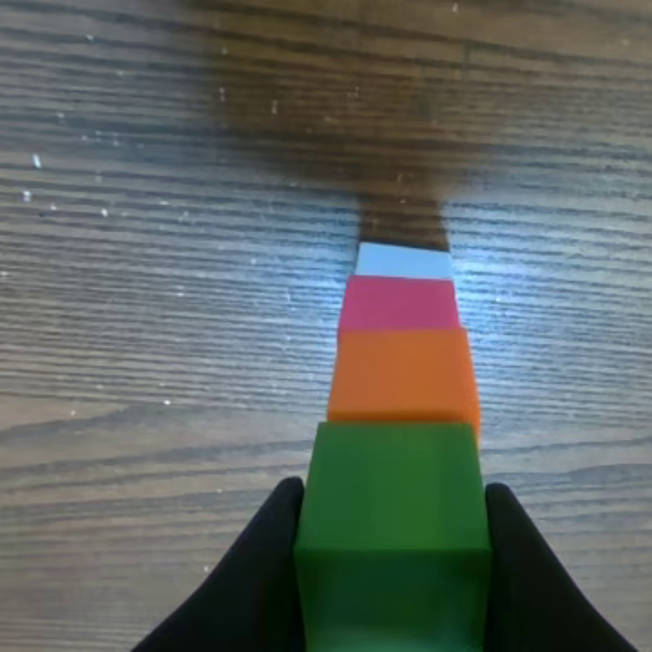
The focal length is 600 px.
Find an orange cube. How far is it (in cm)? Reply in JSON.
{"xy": [406, 379], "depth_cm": 10.7}
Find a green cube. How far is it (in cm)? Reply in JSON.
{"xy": [393, 551], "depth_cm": 7.7}
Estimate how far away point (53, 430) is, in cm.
20.1
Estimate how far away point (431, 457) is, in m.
0.091
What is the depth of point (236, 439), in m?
0.203
